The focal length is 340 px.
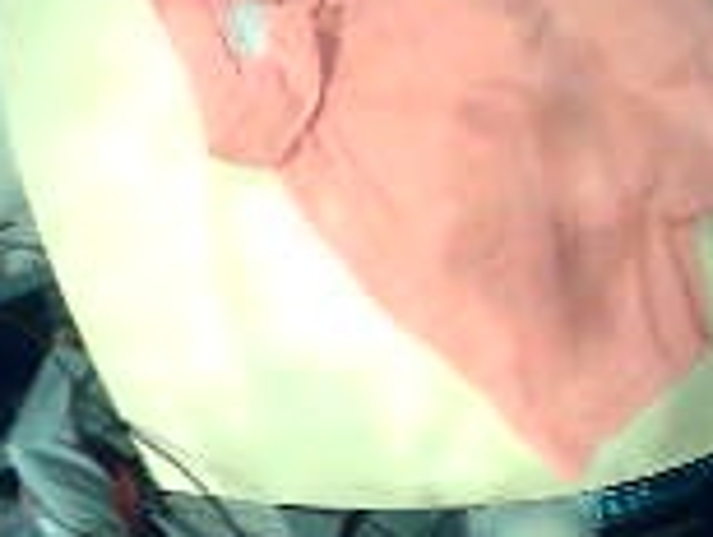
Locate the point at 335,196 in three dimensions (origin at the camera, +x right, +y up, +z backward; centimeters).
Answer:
(-1.2, 4.5, -21.8)

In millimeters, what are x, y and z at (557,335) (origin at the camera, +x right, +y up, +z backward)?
(127, -37, -207)

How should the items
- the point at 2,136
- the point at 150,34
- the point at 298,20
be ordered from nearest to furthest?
the point at 298,20, the point at 150,34, the point at 2,136

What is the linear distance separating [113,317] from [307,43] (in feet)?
0.992

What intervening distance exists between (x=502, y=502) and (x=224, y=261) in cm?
29.3

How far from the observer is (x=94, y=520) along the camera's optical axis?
675mm

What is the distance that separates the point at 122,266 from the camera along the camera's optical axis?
27.2cm

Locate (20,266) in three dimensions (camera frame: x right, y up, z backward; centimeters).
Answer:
(-196.1, 9.0, -144.4)

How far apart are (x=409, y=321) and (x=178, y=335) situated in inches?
7.82

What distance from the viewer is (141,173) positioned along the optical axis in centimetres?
24.5

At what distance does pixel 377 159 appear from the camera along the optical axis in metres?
0.208

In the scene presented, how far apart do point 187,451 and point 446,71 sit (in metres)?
0.406

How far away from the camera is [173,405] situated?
298 millimetres

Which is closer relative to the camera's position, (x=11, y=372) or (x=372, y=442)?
(x=372, y=442)

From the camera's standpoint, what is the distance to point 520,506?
24.0cm

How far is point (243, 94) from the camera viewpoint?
20.2 centimetres

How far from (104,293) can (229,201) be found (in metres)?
0.185

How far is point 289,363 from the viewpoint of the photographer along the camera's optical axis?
0.830 ft

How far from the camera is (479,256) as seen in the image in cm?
20.9

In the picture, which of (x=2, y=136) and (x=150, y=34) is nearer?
(x=150, y=34)

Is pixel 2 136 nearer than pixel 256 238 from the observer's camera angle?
No

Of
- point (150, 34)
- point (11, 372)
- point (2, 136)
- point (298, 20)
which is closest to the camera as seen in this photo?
point (298, 20)

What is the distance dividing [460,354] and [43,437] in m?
1.090
